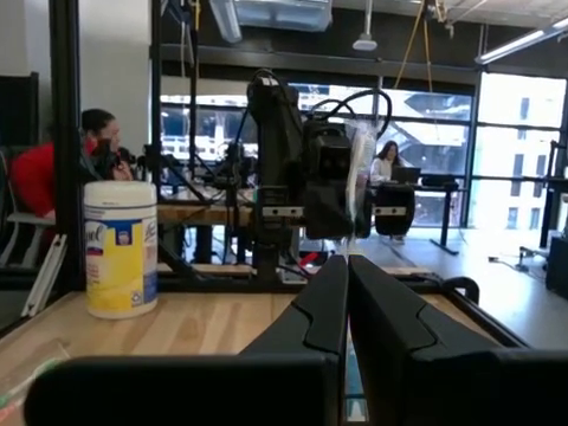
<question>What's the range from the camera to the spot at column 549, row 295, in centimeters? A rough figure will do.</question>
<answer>About 286 centimeters from the camera.</answer>
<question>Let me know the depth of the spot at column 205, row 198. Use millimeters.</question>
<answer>The camera is 1942 millimeters from the spot at column 205, row 198.</answer>
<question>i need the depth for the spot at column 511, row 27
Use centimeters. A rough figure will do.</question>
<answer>428 centimeters or so.</answer>
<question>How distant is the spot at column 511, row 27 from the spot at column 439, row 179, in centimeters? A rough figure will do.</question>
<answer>roughly 200 centimeters</answer>
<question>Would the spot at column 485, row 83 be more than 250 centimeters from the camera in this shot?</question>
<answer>Yep</answer>
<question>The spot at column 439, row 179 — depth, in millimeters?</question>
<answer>4379 millimeters.</answer>
